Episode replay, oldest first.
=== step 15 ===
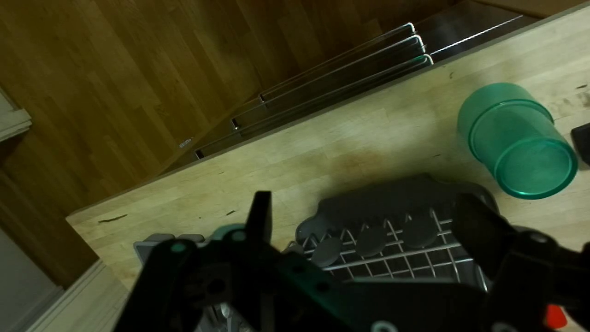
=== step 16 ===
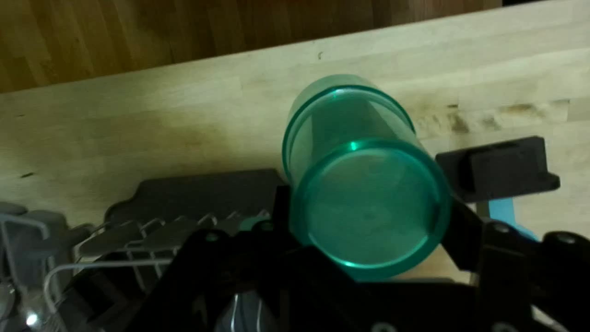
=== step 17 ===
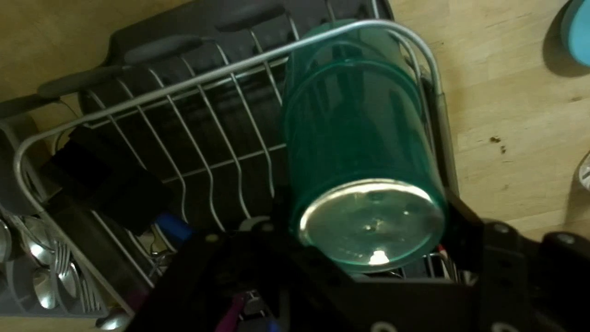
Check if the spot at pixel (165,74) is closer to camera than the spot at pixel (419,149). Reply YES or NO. NO
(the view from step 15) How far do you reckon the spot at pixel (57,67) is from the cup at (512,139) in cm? 200.2
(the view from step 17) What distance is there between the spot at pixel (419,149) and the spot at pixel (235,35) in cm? 20.3
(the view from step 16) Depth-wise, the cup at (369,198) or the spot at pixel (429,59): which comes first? cup at (369,198)
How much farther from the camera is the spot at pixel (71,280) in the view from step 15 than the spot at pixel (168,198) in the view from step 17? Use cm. 229.4
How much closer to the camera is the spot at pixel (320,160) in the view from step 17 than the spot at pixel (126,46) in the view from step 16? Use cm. 117.7
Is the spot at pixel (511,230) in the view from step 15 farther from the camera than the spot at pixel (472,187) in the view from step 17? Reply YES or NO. NO
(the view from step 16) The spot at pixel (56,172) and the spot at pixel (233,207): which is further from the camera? spot at pixel (56,172)
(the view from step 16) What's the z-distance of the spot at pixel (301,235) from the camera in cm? 15.2
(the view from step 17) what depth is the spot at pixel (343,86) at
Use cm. 15.9
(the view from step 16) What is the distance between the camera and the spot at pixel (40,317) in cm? 49.8
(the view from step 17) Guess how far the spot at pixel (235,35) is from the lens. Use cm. 28.3
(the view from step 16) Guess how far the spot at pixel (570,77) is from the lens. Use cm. 31.7
